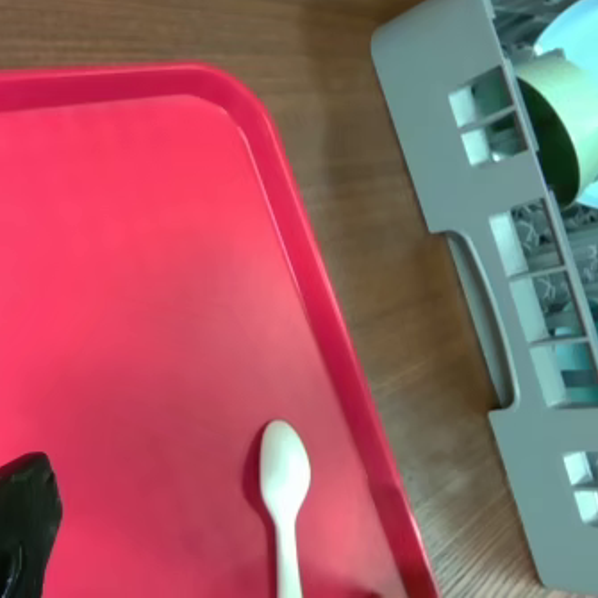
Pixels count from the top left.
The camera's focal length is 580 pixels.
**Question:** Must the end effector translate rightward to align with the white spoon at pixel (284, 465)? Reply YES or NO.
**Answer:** NO

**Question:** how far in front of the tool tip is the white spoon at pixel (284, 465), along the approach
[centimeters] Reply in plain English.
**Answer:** Roughly 17 cm ahead of the tips.

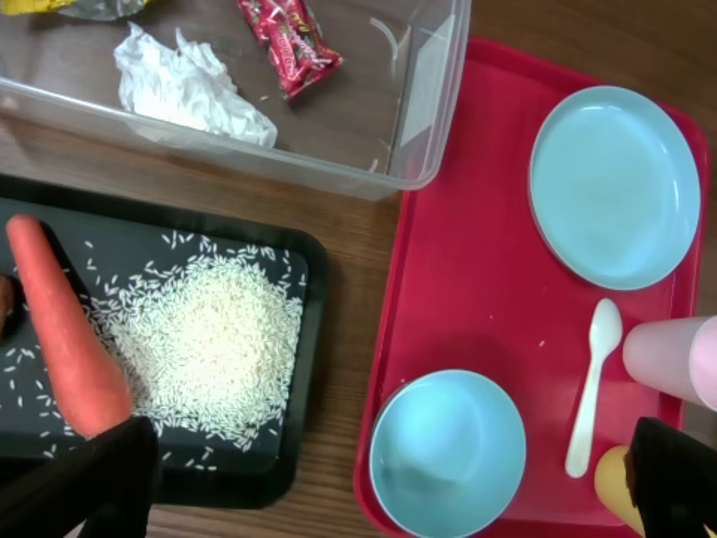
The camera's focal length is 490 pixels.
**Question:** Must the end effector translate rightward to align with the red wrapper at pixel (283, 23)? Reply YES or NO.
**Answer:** NO

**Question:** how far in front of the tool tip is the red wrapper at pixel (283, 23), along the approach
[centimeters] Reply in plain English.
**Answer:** Roughly 32 cm ahead of the tips.

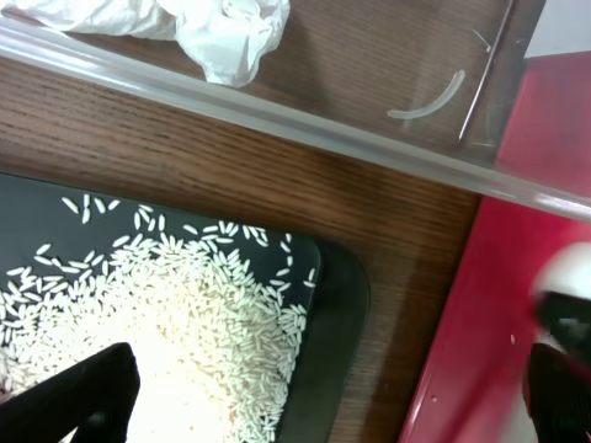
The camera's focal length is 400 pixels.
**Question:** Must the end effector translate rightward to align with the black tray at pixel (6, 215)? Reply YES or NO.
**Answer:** NO

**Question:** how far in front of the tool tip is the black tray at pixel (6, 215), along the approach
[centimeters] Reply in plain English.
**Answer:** Roughly 6 cm ahead of the tips.

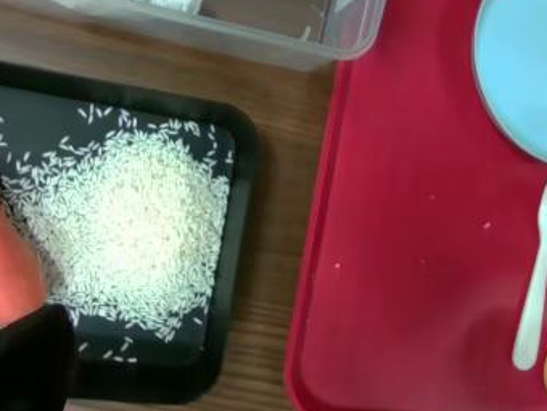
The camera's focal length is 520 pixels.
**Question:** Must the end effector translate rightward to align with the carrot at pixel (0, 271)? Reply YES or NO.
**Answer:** NO

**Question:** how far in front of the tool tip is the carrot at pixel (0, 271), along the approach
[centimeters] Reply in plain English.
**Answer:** Roughly 16 cm ahead of the tips.

